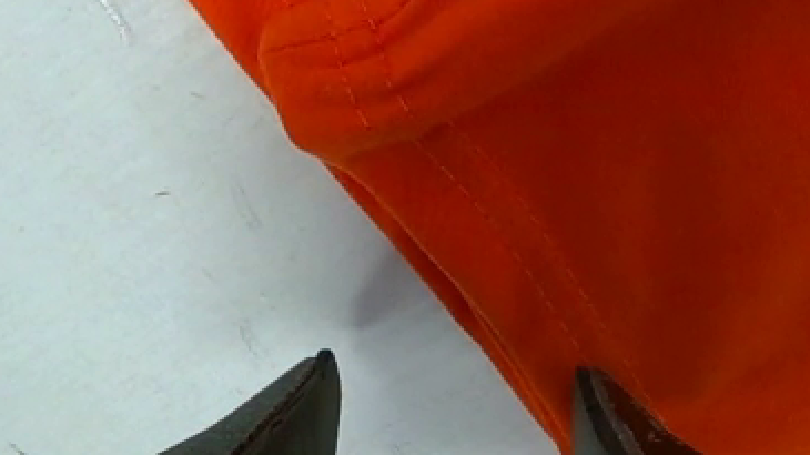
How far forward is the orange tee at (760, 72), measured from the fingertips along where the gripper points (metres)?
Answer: Around 0.025 metres forward.
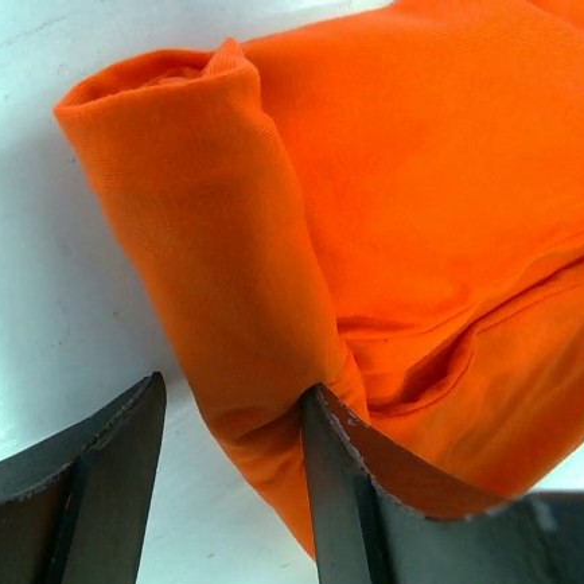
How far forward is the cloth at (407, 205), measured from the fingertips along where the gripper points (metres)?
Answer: Around 0.043 metres forward.
